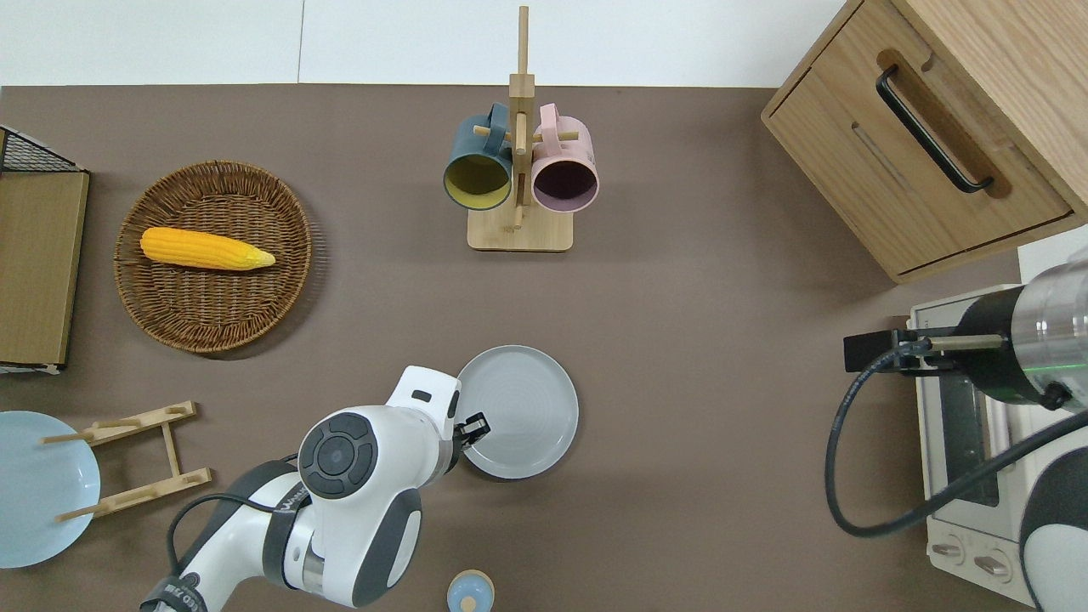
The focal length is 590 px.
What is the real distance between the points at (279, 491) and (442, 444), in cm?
15.9
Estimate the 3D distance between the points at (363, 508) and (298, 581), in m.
0.10
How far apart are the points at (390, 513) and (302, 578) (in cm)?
9.3
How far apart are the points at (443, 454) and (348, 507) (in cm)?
14.7
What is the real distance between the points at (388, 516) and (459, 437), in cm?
18.8
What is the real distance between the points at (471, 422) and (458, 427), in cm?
2.8
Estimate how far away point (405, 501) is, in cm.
53.2
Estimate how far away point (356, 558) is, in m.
0.50
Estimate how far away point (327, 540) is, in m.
0.50
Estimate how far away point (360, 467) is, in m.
0.48
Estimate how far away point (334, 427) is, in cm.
49.9
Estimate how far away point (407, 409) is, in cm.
60.9
